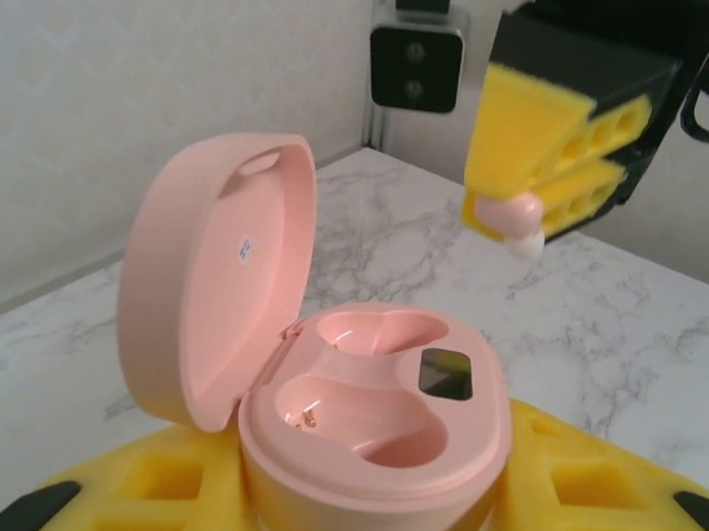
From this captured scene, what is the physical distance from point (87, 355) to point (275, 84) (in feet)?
1.35

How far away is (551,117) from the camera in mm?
143

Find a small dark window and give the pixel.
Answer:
[449,373]

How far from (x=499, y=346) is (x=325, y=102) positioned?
473 mm

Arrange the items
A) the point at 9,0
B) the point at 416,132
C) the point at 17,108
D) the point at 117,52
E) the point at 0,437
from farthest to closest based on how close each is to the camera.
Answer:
the point at 416,132
the point at 117,52
the point at 17,108
the point at 9,0
the point at 0,437

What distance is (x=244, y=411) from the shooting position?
0.07 meters

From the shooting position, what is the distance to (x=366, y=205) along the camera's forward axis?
0.69 m

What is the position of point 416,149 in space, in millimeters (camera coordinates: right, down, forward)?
(106, -197, 868)

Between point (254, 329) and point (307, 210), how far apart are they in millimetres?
27

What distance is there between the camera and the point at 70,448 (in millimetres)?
363

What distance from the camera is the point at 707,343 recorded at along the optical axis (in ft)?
1.67

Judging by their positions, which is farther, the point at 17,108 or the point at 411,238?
the point at 411,238

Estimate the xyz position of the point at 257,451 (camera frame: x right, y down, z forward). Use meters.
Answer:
(-0.013, 0.024, 0.066)

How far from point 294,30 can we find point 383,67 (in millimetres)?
488

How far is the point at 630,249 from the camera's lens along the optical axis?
71.2cm

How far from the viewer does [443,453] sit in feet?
0.21

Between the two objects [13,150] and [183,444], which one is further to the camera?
[13,150]

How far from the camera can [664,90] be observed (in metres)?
0.15
